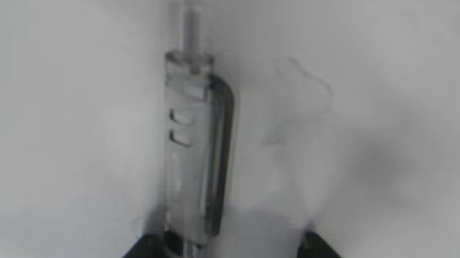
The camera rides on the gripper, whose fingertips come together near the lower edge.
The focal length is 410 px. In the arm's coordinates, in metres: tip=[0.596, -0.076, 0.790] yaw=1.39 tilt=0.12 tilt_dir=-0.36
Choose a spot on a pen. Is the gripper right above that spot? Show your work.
Pen: pixel (192, 219)
Spot straight below the gripper: (226, 247)
Error right in the image: about -0.008 m
Error up in the image: about 0.017 m
Image right, in the arm's axes = (cos(yaw), sin(yaw)) = (cos(1.39), sin(1.39)) = (0.180, 0.984)
Image up, in the arm's axes = (-sin(yaw), cos(yaw)) = (-0.984, 0.180)
Move = error right * image right + error up * image up = -0.008 * (0.180, 0.984) + 0.017 * (-0.984, 0.180) = (-0.018, -0.005) m
Target = tip + move = (0.596, -0.076) + (-0.018, -0.005) = (0.578, -0.081) m
Distance to move = sqrt((-0.018)^2 + (-0.005)^2) = 0.019 m
Lined up (within 0.02 m)? 0.019 < 0.02, so yes
